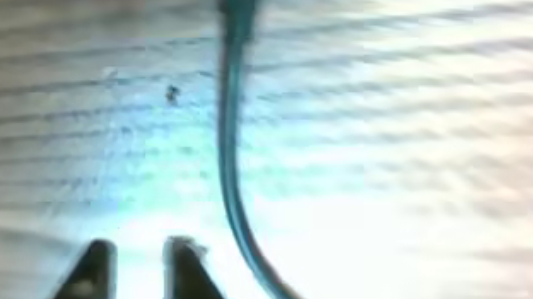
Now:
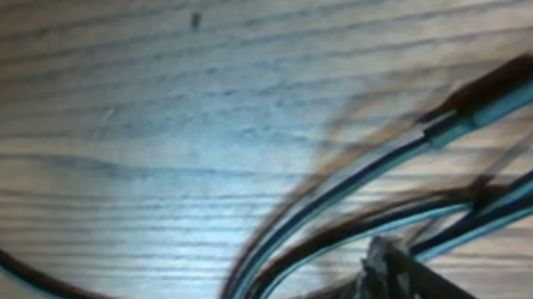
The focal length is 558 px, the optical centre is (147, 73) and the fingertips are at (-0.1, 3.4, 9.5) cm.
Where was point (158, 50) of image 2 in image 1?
[126, 123]
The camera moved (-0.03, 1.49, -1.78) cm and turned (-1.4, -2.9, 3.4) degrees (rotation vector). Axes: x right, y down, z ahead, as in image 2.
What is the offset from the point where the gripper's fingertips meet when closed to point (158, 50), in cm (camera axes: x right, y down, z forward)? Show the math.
In image 1: (126, 123)
Lens distortion: small
Corrected for the turn = (126, 123) rotated by (1.4, 2.9, -3.4) degrees = (157, 110)
Shift in y = 110 - 50 = 60 px
Pixels from centre = 110 - 73 = 37 px
Depth = (focal length * move down - pixels from centre * move ahead) / shift = (558 * 1.49 - 37 * (-1.78)) / 60 = (831.42 - (-65.86)) / 60 = 897.28 / 60 = 15.0 cm
Right of the camera = (x - centre x) * depth / focal length = (158 - 147) * 15.0 / 558 = 0.3 cm
Down from the camera = (y - centre y) * depth / focal length = (50 - 73) * 15.0 / 558 = -0.6 cm
From the fingertips = (right, down, depth) - fingertips = (0.3, -0.6, 15.0) - (-0.1, 3.4, 9.5) = (0.4, -4.0, 5.5) cm
Between the fingers? no
